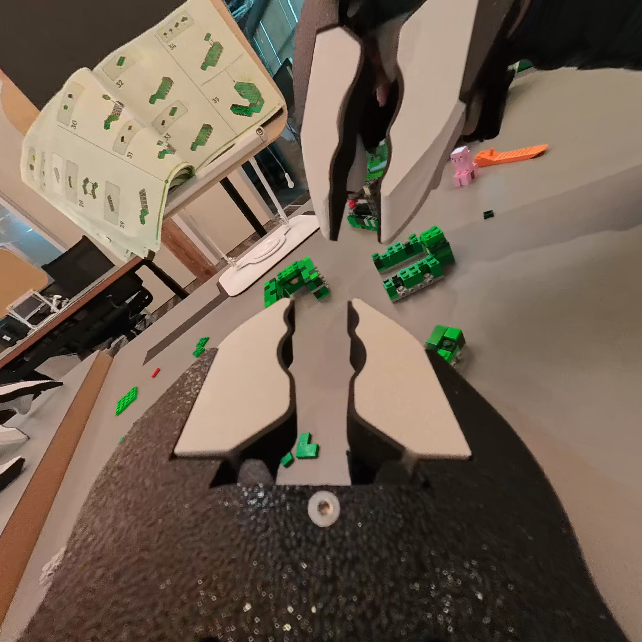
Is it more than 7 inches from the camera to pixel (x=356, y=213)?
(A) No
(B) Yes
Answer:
B
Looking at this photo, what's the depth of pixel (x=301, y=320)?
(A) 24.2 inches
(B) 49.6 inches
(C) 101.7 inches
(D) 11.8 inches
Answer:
D
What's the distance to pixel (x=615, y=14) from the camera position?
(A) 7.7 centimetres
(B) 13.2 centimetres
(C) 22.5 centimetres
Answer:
B
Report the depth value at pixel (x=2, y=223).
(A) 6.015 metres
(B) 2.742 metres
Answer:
B
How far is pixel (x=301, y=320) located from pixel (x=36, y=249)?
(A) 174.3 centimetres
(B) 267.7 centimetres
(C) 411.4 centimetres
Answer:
C
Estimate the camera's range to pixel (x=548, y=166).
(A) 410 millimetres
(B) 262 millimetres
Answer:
B
